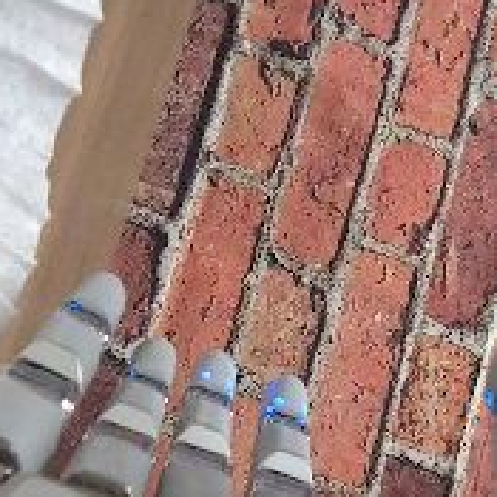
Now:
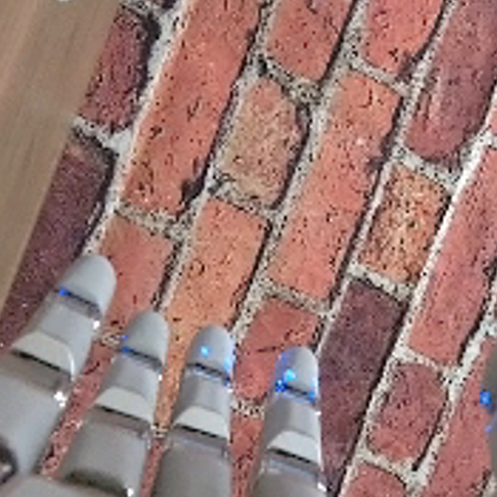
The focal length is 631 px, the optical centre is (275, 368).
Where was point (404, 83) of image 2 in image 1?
[417, 255]
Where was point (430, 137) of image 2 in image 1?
[450, 304]
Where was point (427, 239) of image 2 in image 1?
[462, 407]
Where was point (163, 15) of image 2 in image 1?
[169, 224]
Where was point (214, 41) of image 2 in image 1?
[222, 241]
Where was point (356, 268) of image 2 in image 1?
[391, 446]
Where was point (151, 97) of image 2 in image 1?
[163, 304]
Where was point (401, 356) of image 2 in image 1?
out of view
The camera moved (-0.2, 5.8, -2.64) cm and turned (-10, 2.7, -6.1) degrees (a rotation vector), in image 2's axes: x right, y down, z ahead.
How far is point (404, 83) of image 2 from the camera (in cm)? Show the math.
In image 1: (417, 255)
Lens distortion: small, but non-square pixels can throw off triangulation
Depth ≈ 53.9 cm
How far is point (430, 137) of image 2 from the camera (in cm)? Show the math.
In image 1: (450, 304)
Lens distortion: small, but non-square pixels can throw off triangulation
Depth ≈ 54.5 cm
